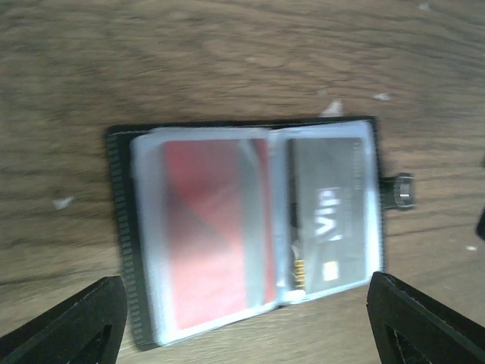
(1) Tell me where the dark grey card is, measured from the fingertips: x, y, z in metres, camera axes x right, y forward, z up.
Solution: (0.045, 0.069, 0.043)
